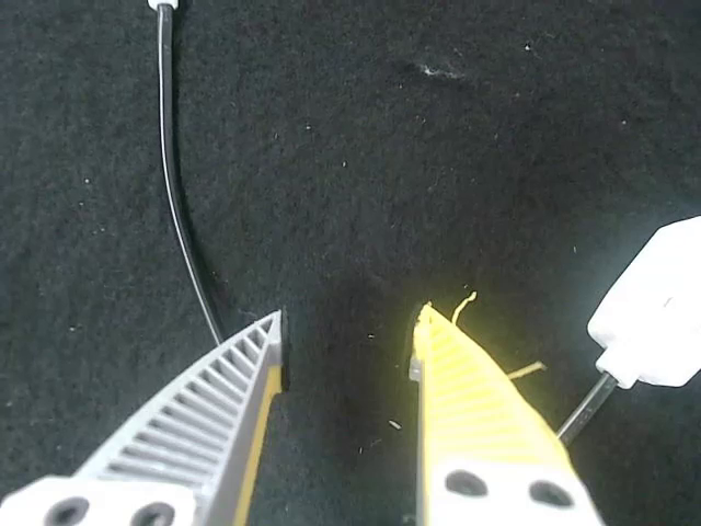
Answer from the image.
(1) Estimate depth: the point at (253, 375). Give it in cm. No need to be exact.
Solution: Roughly 10 centimetres.
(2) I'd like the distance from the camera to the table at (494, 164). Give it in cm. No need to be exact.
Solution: Roughly 17 centimetres.
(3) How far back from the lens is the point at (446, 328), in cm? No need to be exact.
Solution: Roughly 11 centimetres.
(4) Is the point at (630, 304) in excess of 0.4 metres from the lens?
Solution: No.
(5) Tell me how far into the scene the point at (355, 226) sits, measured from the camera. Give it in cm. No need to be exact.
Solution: Roughly 16 centimetres.
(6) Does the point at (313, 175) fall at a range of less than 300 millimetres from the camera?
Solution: Yes.
